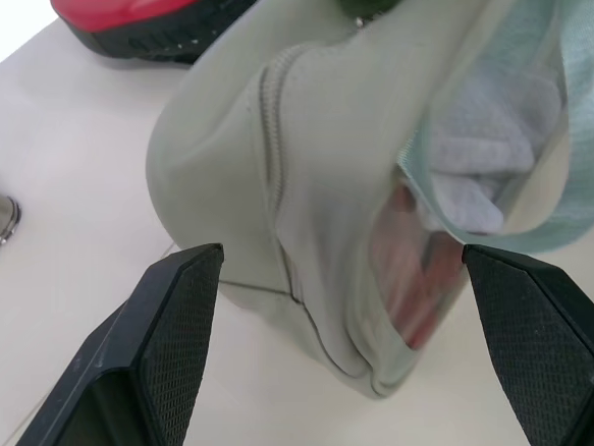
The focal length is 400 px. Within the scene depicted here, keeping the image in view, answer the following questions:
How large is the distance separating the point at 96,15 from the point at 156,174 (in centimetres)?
32.8

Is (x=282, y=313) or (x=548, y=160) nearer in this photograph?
(x=282, y=313)

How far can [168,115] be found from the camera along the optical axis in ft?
0.434

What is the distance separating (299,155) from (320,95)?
17mm

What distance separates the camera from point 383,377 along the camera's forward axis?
0.170m

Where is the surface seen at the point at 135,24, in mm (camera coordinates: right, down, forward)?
(-143, -176, 363)

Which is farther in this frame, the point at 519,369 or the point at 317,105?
the point at 317,105

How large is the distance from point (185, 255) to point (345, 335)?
0.252 feet

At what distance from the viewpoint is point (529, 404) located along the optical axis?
7.3 cm

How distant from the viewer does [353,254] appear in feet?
0.365

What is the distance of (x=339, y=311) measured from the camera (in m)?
0.135

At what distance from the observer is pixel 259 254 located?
0.135m

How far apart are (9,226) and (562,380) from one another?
0.404 metres

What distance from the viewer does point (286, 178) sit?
10.9 centimetres

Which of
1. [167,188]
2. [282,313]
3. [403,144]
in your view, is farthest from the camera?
[282,313]

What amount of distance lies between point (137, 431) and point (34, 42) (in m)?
0.604

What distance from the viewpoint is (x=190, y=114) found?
0.419 ft

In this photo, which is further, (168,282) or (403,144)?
(403,144)

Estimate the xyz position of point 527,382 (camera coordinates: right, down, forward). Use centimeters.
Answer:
(4.3, 3.0, 7.4)

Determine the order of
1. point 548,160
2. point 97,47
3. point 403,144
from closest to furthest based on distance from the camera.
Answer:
1. point 403,144
2. point 548,160
3. point 97,47

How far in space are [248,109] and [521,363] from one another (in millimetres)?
87

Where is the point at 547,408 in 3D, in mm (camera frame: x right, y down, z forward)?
(44, 32, 68)

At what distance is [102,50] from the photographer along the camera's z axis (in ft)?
1.318
